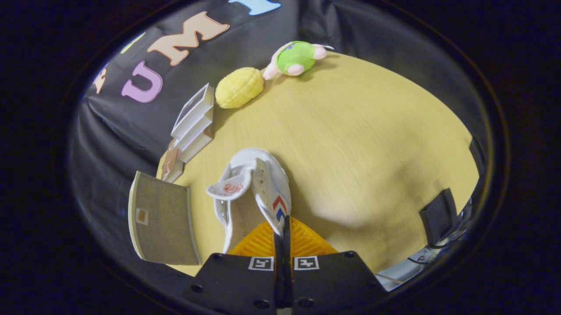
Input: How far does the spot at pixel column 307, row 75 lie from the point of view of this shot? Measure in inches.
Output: Approximately 13.0 inches.
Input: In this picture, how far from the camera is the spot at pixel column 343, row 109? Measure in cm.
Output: The camera is 24.4 centimetres from the spot at pixel column 343, row 109.
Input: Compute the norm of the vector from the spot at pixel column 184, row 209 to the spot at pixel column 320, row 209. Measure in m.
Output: Somewhere around 0.353 metres.
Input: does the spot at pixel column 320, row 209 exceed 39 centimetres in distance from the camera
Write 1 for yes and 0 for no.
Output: 0
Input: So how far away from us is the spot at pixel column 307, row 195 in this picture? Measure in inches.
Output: 8.3 inches from the camera.
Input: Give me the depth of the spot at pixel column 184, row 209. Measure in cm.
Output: It's about 30.8 centimetres away.
